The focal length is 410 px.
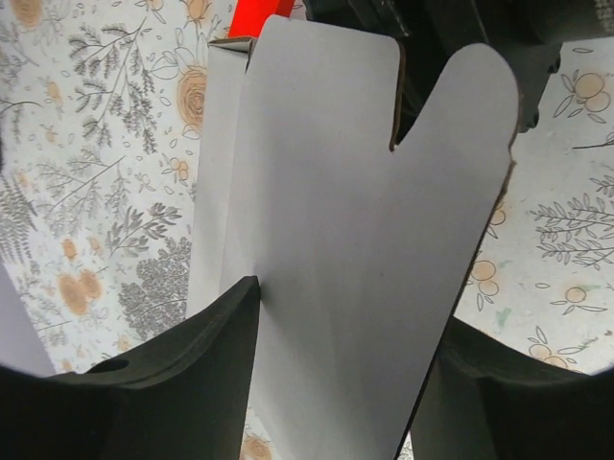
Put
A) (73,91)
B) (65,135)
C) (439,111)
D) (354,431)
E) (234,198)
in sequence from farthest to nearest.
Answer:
1. (65,135)
2. (73,91)
3. (234,198)
4. (354,431)
5. (439,111)

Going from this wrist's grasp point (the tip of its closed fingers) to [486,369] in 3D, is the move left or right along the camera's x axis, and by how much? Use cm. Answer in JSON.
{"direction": "right", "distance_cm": 2.3}

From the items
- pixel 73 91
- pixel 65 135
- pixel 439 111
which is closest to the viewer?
pixel 439 111

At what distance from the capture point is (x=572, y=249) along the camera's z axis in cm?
18.0

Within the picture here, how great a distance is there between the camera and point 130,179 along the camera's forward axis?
1.074 feet

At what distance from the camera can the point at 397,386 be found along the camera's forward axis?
9.4cm

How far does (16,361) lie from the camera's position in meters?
0.53

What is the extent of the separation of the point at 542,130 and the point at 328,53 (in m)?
0.12

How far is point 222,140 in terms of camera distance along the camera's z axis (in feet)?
0.53

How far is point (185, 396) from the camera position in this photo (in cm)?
7.6

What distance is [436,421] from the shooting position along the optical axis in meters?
0.09

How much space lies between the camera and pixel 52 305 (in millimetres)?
464

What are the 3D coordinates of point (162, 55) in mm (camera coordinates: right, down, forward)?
(-92, -113, 272)

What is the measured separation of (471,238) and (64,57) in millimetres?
352

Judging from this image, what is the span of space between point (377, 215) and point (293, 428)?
0.283 ft

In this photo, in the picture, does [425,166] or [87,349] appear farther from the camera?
[87,349]

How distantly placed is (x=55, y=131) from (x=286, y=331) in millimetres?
324

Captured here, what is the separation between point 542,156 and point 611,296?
0.07 meters

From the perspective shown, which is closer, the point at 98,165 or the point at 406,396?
the point at 406,396

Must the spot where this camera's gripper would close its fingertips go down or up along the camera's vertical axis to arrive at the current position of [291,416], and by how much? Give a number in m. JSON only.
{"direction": "down", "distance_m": 0.043}

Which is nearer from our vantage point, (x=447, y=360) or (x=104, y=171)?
(x=447, y=360)

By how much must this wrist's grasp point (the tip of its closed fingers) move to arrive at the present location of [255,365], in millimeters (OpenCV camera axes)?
(-28, 32, 10)

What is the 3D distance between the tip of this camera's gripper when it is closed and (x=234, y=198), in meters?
0.05

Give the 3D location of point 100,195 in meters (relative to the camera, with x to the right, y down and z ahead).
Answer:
(-0.171, -0.029, 0.355)

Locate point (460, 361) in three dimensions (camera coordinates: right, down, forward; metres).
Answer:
(0.029, 0.025, 0.076)

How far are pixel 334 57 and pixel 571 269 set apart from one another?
15.3 cm

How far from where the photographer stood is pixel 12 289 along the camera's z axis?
1.666 feet
